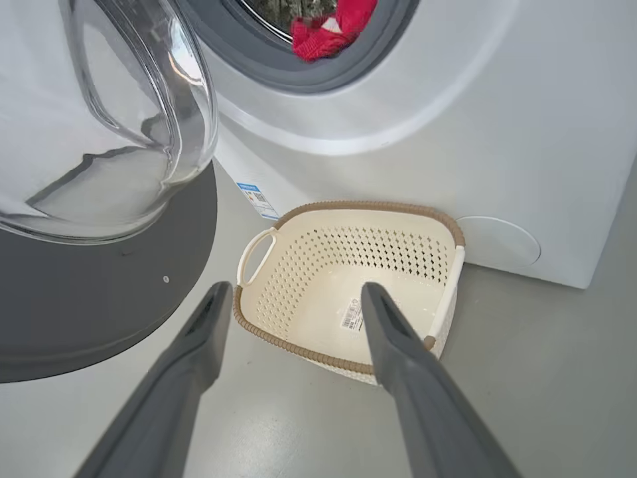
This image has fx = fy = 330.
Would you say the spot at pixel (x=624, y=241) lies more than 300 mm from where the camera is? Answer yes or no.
yes

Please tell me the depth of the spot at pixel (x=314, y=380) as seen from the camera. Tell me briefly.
480 mm from the camera.

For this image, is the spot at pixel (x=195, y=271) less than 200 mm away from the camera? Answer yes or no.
no

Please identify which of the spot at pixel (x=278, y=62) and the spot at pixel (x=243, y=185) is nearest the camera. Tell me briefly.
the spot at pixel (x=278, y=62)

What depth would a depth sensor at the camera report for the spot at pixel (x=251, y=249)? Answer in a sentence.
I'd estimate 484 mm.

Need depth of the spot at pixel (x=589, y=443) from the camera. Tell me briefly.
Maybe 332 mm.

